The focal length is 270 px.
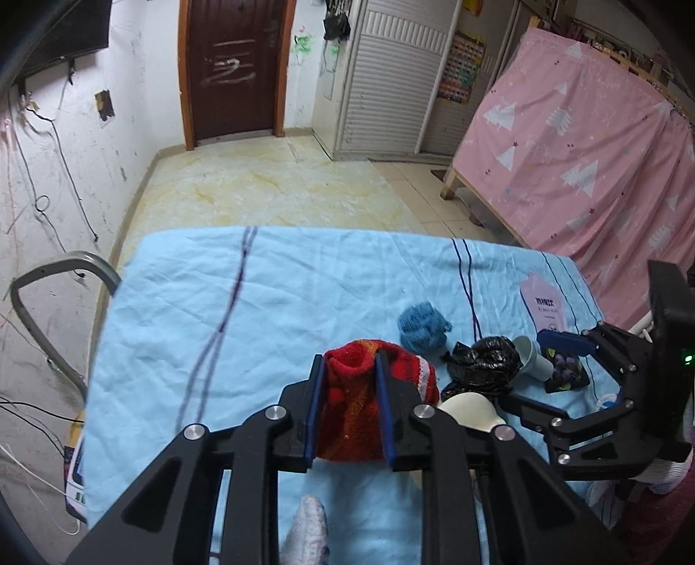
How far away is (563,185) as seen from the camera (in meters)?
0.953

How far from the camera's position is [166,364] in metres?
0.147

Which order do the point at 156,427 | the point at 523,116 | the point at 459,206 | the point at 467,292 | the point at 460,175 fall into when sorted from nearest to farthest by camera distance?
1. the point at 156,427
2. the point at 467,292
3. the point at 523,116
4. the point at 460,175
5. the point at 459,206

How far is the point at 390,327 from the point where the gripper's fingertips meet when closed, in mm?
73

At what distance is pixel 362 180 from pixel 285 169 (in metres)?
0.558

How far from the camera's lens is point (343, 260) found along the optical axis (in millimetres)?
227

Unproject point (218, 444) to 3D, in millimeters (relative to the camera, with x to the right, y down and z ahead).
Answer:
(-41, 46, 67)

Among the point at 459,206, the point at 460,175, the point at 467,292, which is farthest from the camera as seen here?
the point at 459,206

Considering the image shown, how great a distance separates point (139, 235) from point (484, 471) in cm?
171.7

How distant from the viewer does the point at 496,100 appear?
43.45 inches

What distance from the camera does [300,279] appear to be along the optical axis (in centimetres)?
20.8

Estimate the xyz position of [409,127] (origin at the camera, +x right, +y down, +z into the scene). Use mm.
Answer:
(483, -1346, 1774)

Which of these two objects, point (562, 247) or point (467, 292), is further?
point (562, 247)

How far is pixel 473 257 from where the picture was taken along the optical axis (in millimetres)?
257

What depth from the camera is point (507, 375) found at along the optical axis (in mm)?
151

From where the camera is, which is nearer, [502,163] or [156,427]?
[156,427]

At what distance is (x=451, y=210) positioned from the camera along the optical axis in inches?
67.32

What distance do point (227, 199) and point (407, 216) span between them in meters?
1.103

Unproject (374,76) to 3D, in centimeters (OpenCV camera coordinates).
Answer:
(17.0, -149.0, 134.9)

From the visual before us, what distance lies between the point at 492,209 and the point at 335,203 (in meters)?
0.965

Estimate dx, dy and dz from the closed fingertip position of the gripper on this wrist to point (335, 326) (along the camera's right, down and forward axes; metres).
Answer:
(-0.010, -0.013, 0.059)

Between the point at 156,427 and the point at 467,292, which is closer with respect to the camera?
the point at 156,427

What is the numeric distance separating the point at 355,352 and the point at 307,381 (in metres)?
0.034

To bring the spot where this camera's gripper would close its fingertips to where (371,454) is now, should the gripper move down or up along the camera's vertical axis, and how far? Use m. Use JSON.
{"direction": "down", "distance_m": 0.047}

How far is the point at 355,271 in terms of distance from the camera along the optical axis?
8.74 inches

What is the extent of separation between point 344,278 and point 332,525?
17.8cm

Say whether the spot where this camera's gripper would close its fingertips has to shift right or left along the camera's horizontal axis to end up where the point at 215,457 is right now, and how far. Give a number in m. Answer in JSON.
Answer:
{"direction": "left", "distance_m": 0.040}
